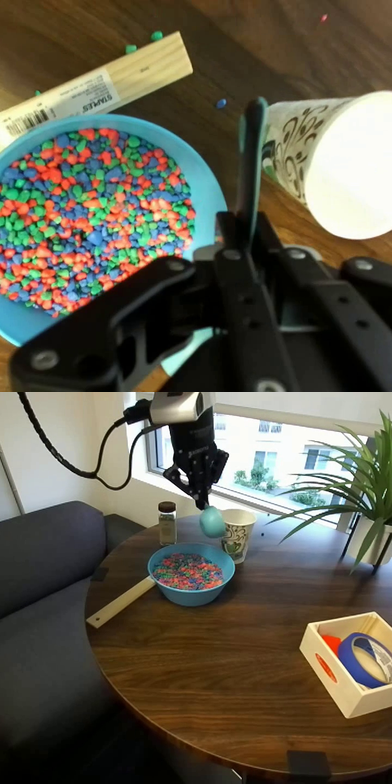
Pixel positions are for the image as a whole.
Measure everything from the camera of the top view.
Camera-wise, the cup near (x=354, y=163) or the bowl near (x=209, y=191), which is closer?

I'd say the cup.

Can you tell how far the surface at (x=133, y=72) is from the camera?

0.289 m.

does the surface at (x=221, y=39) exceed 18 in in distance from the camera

Nope.

